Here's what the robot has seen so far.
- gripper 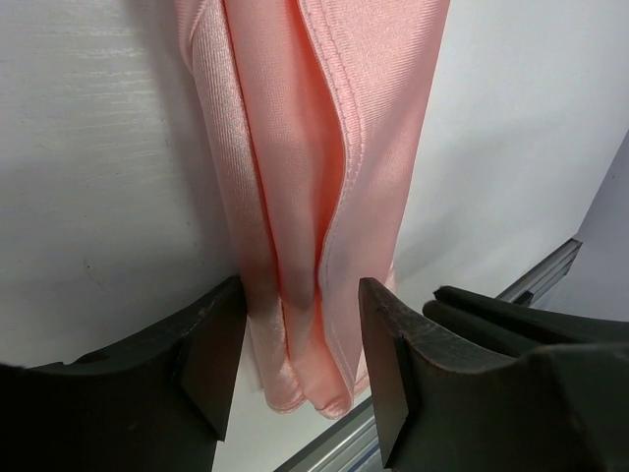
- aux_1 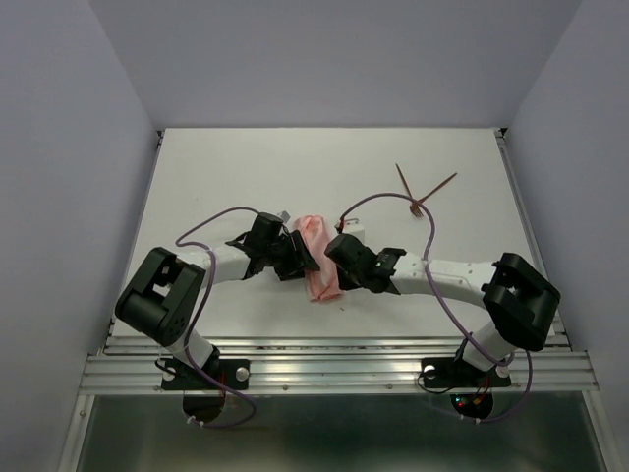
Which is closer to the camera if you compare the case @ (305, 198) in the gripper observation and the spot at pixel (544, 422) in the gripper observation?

the spot at pixel (544, 422) in the gripper observation

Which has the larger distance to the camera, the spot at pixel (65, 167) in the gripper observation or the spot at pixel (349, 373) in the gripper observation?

the spot at pixel (349, 373) in the gripper observation

